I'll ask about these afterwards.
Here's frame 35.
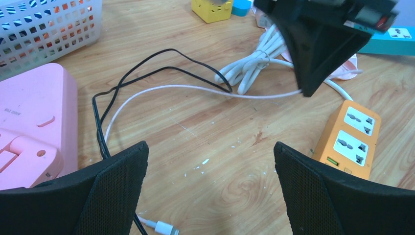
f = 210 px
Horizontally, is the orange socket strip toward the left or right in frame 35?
right
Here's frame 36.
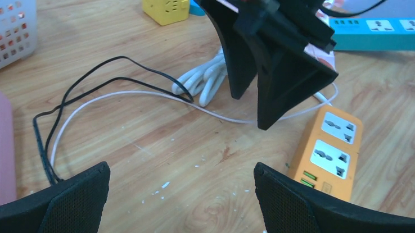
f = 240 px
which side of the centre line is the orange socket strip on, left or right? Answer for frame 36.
right
